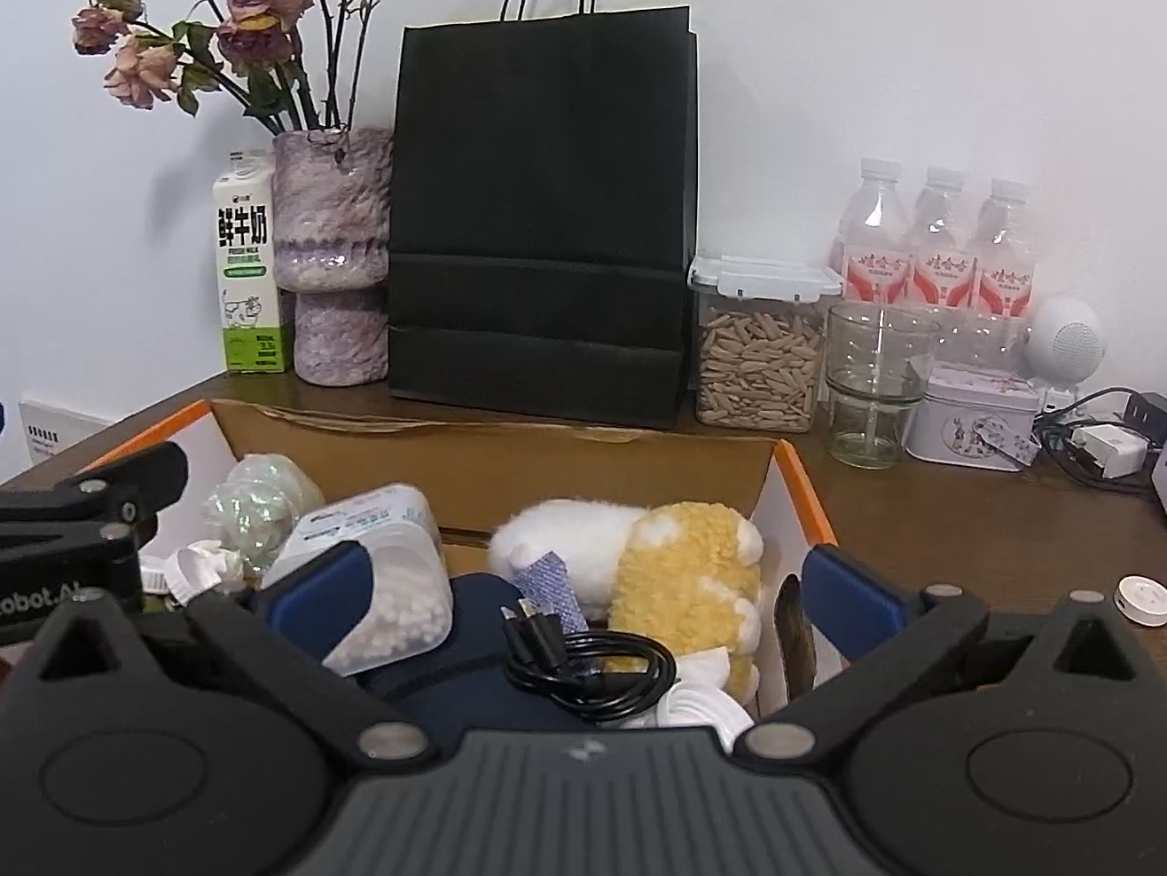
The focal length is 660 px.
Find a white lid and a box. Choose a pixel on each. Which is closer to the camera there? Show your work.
White lid: at (738, 277), depth ~ 48.0 cm
Box: at (255, 317), depth ~ 62.2 cm
Depths: 48.0 < 62.2
Answer: white lid
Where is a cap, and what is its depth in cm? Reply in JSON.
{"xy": [1131, 594], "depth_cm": 26.7}
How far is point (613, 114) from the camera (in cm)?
47.1
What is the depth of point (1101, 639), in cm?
6.6
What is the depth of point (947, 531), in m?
0.367
